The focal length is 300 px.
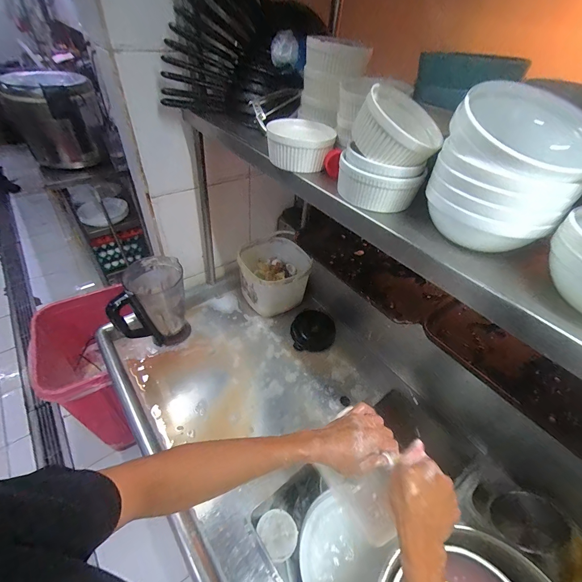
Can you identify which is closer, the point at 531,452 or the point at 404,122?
the point at 404,122

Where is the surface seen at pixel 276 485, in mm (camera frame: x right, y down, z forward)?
(-31, 433, 672)

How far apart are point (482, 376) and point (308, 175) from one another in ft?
1.834

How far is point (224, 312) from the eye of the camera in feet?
3.373

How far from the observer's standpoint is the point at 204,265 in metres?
1.023

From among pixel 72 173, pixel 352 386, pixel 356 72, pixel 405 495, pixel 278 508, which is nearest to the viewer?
pixel 405 495

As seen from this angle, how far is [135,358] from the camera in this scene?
87.1 centimetres

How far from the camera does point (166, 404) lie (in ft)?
2.659

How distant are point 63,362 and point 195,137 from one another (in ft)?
3.578

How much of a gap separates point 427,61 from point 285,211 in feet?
2.097

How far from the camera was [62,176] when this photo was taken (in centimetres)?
160.2

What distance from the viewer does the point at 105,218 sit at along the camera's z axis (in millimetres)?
1769

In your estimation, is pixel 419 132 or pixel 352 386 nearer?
pixel 419 132

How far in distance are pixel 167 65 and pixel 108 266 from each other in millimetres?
1789

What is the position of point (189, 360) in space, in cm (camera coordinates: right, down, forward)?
(-29.6, 20.2, 88.4)

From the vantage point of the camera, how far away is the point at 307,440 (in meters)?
0.444

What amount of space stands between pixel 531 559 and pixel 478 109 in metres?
0.764

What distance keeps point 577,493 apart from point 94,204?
225.2 cm

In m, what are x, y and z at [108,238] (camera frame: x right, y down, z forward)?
(-1.129, -0.328, 1.870)

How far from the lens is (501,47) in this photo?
72.3 cm

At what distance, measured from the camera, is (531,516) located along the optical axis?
0.656 meters

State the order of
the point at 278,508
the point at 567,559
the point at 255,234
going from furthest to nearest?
1. the point at 255,234
2. the point at 278,508
3. the point at 567,559

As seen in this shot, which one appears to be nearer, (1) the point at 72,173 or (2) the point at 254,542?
(2) the point at 254,542
